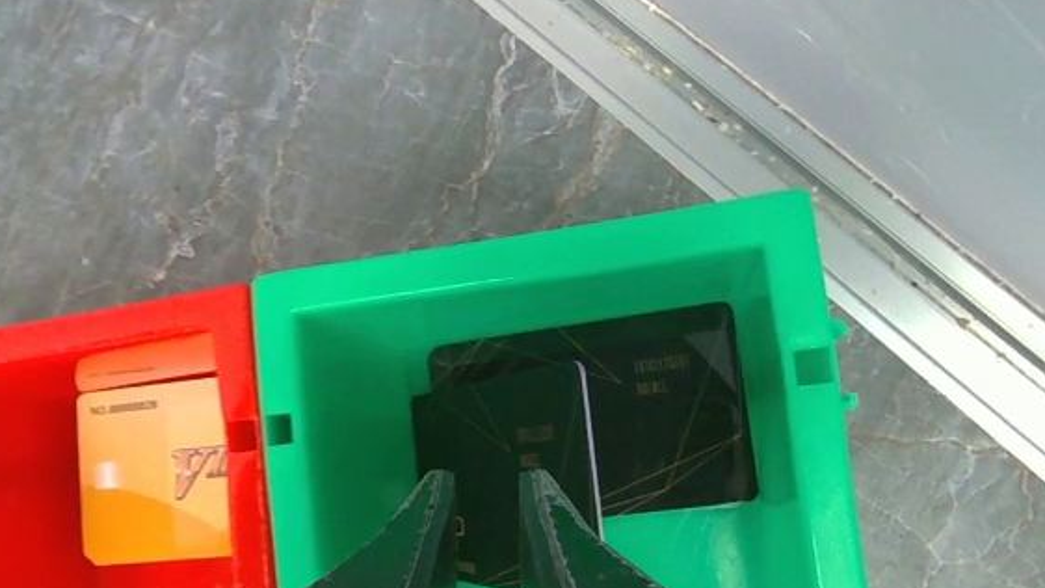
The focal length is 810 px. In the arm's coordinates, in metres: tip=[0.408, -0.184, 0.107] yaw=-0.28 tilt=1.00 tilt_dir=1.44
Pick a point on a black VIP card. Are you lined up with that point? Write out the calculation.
Black VIP card: pixel (506, 425)
Spot straight below the gripper: (563, 482)
Offset right in the image ≈ -0.011 m
Offset up in the image ≈ 0.016 m
Image right, in the arm's axes = (cos(yaw), sin(yaw)) = (cos(-0.28), sin(-0.28)) = (0.961, -0.276)
Image up, in the arm's axes = (-sin(yaw), cos(yaw)) = (0.276, 0.961)
Move = offset right · image right + offset up · image up = -0.011 · (0.961, -0.276) + 0.016 · (0.276, 0.961) = (-0.006, 0.018) m
Target = tip + move = (0.408, -0.184) + (-0.006, 0.018) = (0.402, -0.166) m
Length of the move = √((-0.006)² + 0.018²) = 0.019 m
Lined up (within 0.02 m)? 0.019 < 0.02, so yes
